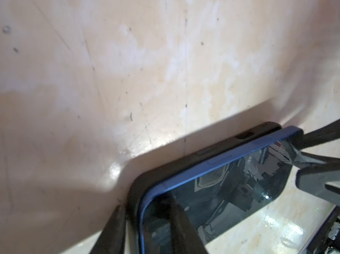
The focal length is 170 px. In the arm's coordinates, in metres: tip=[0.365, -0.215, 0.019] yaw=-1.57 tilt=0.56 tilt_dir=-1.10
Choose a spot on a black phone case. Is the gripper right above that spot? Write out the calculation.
Black phone case: at (135, 196)
Where the gripper would land: (145, 215)
Error right in the image ≈ -0.004 m
Error up in the image ≈ 0.011 m
Image right, in the arm's axes = (cos(yaw), sin(yaw)) = (cos(-1.57), sin(-1.57)) = (0.001, -1.000)
Image up, in the arm's axes = (-sin(yaw), cos(yaw)) = (1.000, 0.001)
Move = error right × image right + error up × image up = -0.004 × (0.001, -1.000) + 0.011 × (1.000, 0.001) = (0.011, 0.004) m
Goal = tip + move = (0.365, -0.215) + (0.011, 0.004) = (0.376, -0.211) m
Distance to move = √(0.011² + 0.004²) = 0.012 m
Lined up (within 0.02 m)? 0.012 < 0.02, so yes
